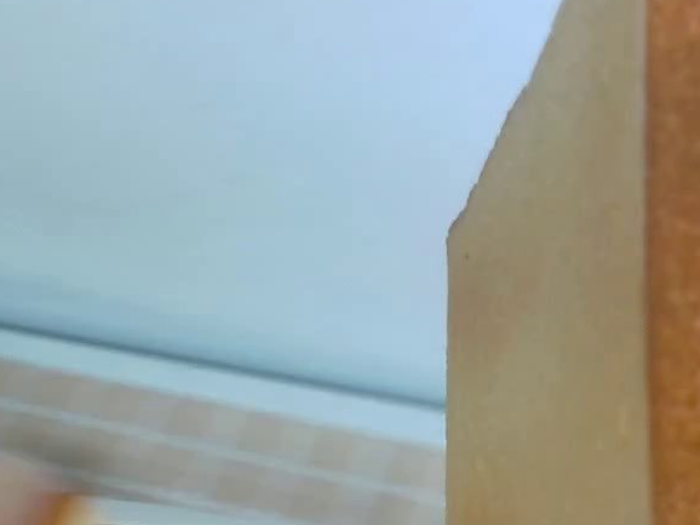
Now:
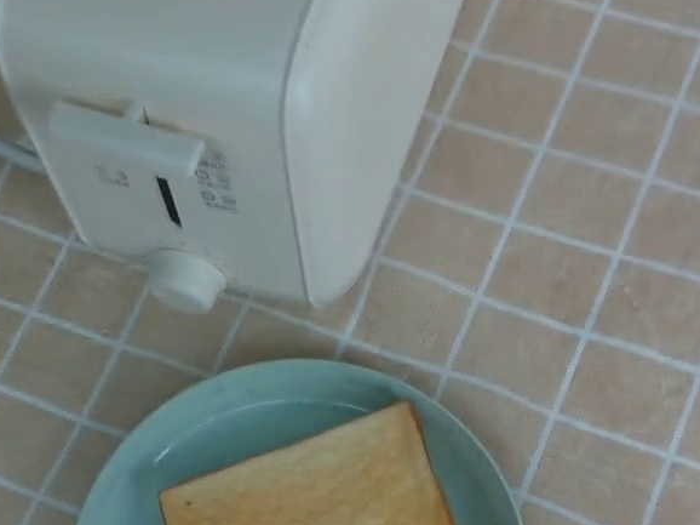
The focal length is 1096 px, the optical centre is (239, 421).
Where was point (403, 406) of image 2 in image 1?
out of view
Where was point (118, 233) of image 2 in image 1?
out of view
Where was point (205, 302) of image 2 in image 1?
out of view
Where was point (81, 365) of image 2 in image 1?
out of view
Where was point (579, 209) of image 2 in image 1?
out of view
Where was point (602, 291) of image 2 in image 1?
out of view
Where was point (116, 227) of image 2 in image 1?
out of view
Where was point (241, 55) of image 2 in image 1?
out of view
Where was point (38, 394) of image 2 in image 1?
out of view
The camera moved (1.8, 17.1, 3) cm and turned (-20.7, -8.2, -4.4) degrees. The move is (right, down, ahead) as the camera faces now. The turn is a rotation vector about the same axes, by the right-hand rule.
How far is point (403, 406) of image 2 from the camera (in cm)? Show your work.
Same point in image 1: out of view, so can't triangulate
Depth by eye ~ 43.5 cm
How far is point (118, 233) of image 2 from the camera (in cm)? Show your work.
Same point in image 1: out of view, so can't triangulate
Depth by eye ~ 44.8 cm
